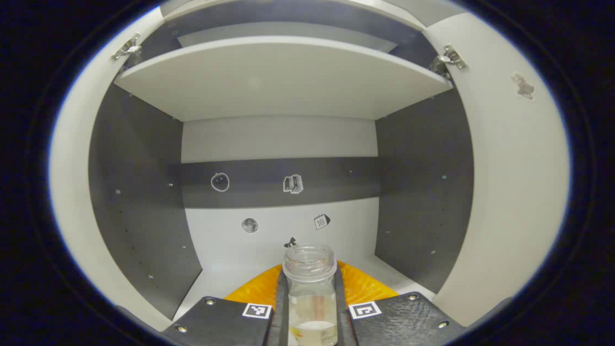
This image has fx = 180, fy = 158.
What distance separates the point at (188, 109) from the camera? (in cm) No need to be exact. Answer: 28
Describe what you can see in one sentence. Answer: Through a round fisheye view, a gripper with black and orange parts holds a clear, open jar in front of an open white and dark grey cabinet with a shelf and a few stickers inside.
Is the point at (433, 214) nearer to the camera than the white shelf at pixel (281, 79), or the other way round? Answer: white shelf at pixel (281, 79)
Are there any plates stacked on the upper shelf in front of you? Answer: No, there aren't any.
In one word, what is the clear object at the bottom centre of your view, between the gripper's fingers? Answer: Jar
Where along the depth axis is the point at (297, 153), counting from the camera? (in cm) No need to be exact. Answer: 41
